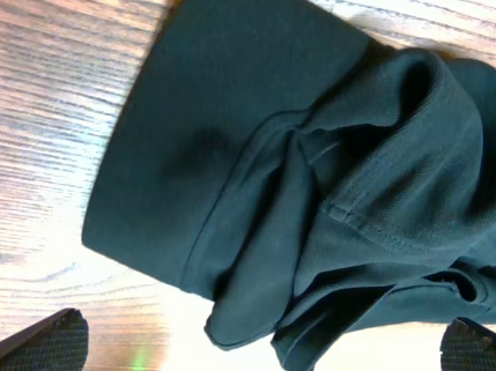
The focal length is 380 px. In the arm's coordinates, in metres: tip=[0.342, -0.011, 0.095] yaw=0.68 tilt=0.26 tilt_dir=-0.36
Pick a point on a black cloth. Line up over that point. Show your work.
Black cloth: at (343, 185)
Spot straight below the gripper: (237, 132)
Error right in the image ≈ 0.046 m
Error up in the image ≈ -0.016 m
Image right, in the arm's axes = (cos(yaw), sin(yaw)) = (cos(0.68), sin(0.68)) = (0.778, 0.629)
Image up, in the arm's axes = (-sin(yaw), cos(yaw)) = (-0.629, 0.778)
Move = error right × image right + error up × image up = 0.046 × (0.778, 0.629) + (-0.016) × (-0.629, 0.778) = (0.046, 0.016) m
Target = tip + move = (0.342, -0.011) + (0.046, 0.016) = (0.388, 0.005) m
Distance to move = √(0.046² + 0.016²) = 0.049 m
Already lined up (within 0.02 m)? 0.049 ≥ 0.02, so no
